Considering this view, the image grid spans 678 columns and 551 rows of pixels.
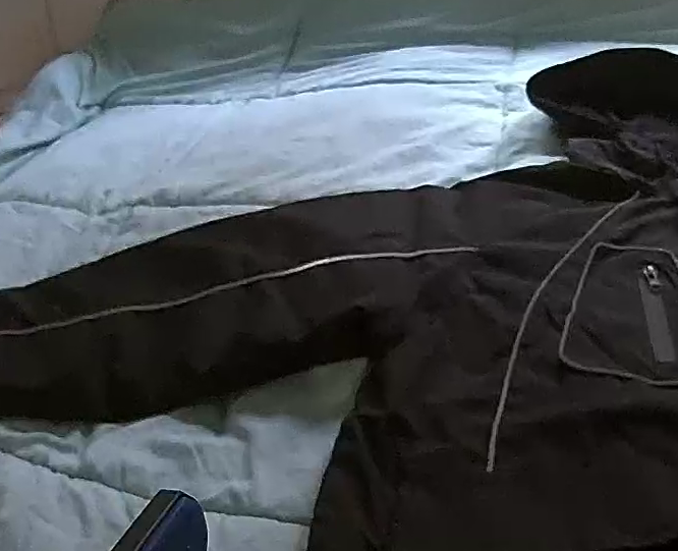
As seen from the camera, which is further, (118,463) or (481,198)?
(481,198)

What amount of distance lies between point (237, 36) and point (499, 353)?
2.710 ft

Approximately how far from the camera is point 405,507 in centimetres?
26.9

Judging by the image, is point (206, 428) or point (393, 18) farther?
point (393, 18)

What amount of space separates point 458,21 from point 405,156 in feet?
1.416

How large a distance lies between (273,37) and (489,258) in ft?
2.307

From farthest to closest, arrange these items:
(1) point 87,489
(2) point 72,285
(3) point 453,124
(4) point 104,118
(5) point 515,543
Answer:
(4) point 104,118 → (3) point 453,124 → (2) point 72,285 → (1) point 87,489 → (5) point 515,543

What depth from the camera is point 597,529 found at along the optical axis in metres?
0.245

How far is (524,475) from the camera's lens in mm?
279

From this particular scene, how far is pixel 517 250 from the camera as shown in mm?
450

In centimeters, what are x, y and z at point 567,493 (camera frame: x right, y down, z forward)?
(10.3, 10.1, 26.5)

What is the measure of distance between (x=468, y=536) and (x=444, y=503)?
0.070 feet

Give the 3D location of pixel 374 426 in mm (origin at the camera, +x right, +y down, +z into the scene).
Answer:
(17, 76, 313)

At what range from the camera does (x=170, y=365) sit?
0.389 metres

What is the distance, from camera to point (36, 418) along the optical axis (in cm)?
38.7

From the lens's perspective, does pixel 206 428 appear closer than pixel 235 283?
Yes

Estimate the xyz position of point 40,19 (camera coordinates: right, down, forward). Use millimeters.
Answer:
(-622, -507, 1099)

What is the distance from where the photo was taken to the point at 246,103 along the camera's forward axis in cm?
82.0

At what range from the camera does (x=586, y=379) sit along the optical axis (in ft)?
1.089

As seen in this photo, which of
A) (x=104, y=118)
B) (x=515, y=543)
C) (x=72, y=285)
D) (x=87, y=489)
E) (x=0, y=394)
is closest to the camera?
(x=515, y=543)

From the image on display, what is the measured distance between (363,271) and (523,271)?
0.112 m

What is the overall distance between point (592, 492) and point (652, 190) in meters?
0.337

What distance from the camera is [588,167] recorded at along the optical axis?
52.8cm
